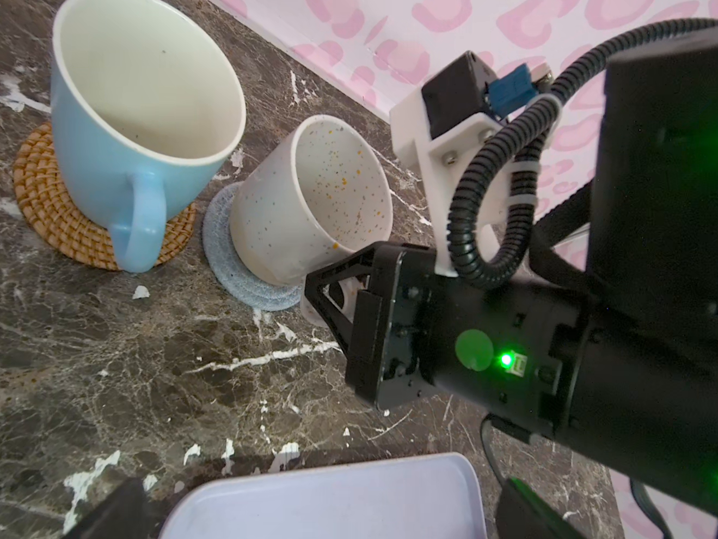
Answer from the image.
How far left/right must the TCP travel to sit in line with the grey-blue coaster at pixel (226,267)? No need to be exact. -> 7 cm to the left
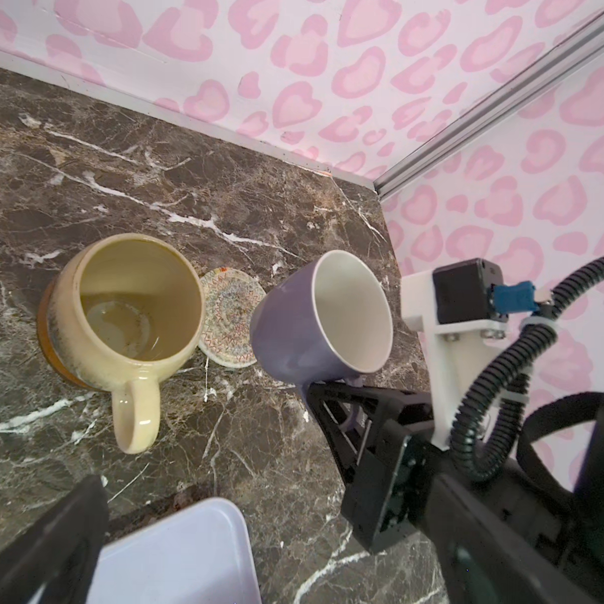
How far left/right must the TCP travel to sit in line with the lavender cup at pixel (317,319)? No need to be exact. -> 4 cm to the right
